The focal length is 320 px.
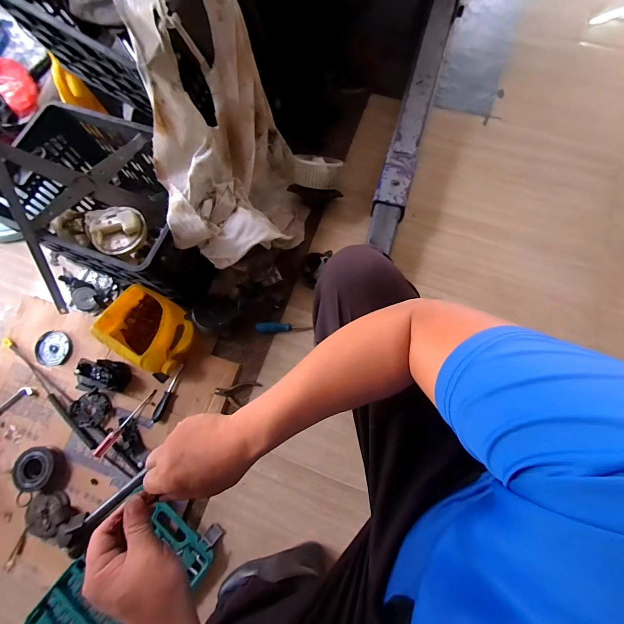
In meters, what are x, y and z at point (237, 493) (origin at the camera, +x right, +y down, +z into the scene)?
(-0.182, 0.441, 0.776)

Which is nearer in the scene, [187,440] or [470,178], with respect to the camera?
[187,440]

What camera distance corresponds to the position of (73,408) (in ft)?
2.70

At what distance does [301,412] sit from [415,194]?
0.89 metres

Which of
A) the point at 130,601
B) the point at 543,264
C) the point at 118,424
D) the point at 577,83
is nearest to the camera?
the point at 130,601

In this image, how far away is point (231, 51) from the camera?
2.378 ft

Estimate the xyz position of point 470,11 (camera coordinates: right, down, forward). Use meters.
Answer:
(0.605, -1.145, 1.216)

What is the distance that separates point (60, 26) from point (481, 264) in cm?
118.2

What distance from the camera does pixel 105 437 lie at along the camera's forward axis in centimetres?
80.8

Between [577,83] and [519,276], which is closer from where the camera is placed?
[519,276]

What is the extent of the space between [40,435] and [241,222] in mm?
756

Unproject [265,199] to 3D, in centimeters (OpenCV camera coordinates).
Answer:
(-14.6, -35.5, 100.5)

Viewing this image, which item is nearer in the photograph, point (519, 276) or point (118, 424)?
point (118, 424)

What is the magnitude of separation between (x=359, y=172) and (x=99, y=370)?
0.95m

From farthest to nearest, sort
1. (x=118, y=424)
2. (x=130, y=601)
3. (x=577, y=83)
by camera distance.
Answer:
1. (x=577, y=83)
2. (x=118, y=424)
3. (x=130, y=601)

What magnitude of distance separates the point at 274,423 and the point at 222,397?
559mm

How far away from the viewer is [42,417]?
85.0 cm

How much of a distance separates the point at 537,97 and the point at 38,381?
1.81m

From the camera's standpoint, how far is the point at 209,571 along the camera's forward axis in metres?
0.72

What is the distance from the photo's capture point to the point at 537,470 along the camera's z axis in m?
0.17

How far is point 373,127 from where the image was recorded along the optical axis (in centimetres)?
107.1

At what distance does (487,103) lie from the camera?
3.603 feet

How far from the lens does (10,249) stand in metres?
1.13
